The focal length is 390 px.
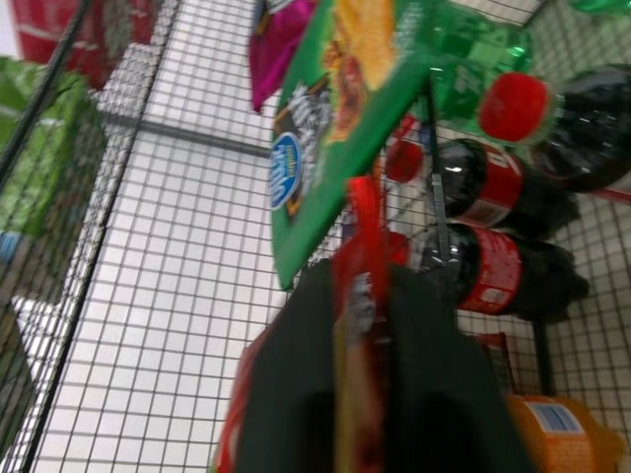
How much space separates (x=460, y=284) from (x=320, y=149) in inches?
5.23

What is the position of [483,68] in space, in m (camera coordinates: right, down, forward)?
(0.147, -0.148, 0.338)

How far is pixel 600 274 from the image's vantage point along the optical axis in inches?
11.04

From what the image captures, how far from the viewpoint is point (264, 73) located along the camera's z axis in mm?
306

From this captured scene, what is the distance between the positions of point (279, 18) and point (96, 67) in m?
0.136

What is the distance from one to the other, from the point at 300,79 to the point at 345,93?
77 millimetres

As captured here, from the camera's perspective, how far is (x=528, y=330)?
0.326 m

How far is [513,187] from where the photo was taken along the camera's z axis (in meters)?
0.279

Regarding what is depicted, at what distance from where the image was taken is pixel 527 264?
262 millimetres

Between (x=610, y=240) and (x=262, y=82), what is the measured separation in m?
0.286

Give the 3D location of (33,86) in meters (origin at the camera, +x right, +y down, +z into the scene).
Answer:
(-0.141, -0.076, 0.193)

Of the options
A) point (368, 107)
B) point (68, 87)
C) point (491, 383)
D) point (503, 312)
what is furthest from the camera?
point (503, 312)

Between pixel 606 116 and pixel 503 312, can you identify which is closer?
pixel 606 116

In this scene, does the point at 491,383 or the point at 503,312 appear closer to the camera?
the point at 491,383

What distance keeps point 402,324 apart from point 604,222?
0.294 m

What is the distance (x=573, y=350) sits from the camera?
293 millimetres

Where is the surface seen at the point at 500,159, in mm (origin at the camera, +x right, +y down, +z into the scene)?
(133, -57, 281)

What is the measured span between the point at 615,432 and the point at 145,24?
1.401ft

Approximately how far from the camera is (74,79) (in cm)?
20.4

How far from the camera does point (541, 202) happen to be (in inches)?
11.51

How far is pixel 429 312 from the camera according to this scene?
0.233 ft

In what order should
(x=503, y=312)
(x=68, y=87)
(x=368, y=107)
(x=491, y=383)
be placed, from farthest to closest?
(x=503, y=312)
(x=68, y=87)
(x=368, y=107)
(x=491, y=383)

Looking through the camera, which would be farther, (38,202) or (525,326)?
(525,326)
